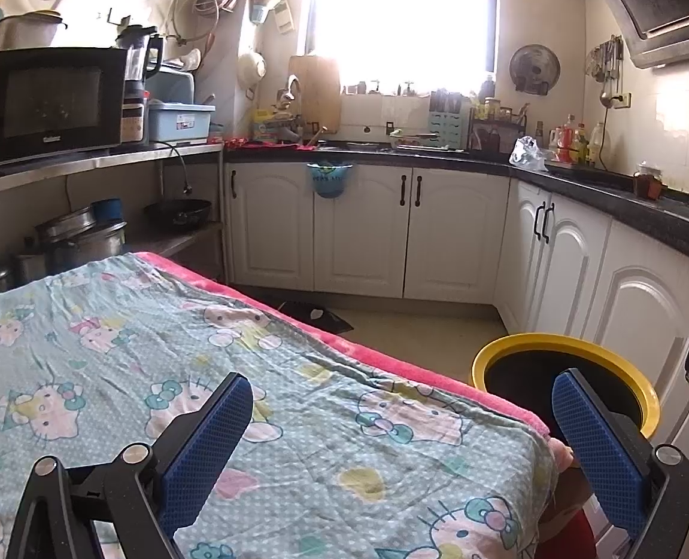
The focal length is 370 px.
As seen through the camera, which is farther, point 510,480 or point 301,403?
point 301,403

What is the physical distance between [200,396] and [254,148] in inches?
55.35

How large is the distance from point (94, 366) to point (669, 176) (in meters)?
1.690

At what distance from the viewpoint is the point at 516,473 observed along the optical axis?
0.759ft

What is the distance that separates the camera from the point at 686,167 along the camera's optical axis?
0.837 meters

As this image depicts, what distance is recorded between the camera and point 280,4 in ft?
5.629

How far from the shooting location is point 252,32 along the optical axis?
5.567 feet

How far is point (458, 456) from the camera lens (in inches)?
10.13

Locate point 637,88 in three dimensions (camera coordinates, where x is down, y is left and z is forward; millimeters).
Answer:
(-877, -1268, 1090)

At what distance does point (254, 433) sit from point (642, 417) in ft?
1.513

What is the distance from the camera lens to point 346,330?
5.211 feet

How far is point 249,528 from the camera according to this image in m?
0.193

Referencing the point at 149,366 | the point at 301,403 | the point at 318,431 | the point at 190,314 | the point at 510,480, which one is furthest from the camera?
the point at 190,314

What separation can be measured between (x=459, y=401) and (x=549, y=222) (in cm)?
89.9

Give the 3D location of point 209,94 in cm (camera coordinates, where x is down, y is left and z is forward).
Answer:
(-98.0, 76.0, 172.1)

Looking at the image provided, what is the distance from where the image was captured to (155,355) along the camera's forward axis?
37.1 centimetres

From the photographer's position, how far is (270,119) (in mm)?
1869

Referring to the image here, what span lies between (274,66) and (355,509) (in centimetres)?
220.7

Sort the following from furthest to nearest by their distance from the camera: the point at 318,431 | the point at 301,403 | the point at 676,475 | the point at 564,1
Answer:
the point at 564,1 → the point at 301,403 → the point at 318,431 → the point at 676,475

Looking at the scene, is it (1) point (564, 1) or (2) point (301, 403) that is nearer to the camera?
(2) point (301, 403)

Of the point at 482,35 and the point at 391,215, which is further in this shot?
the point at 482,35

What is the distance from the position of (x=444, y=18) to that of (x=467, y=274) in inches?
60.09

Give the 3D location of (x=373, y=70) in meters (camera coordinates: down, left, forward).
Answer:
(-1.207, -0.134, 1.883)
